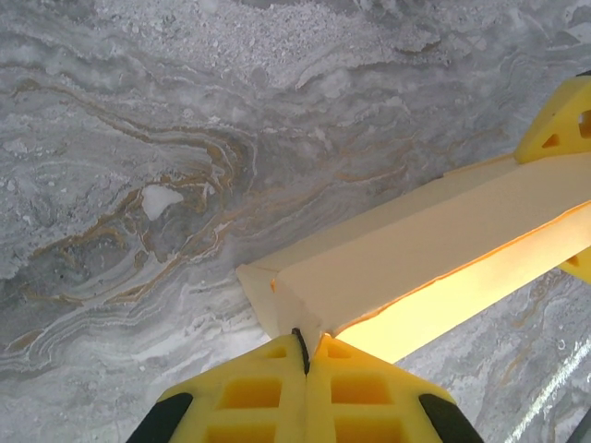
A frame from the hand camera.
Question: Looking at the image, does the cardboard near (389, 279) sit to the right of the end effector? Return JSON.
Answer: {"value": true}

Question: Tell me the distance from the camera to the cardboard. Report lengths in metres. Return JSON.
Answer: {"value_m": 0.092}

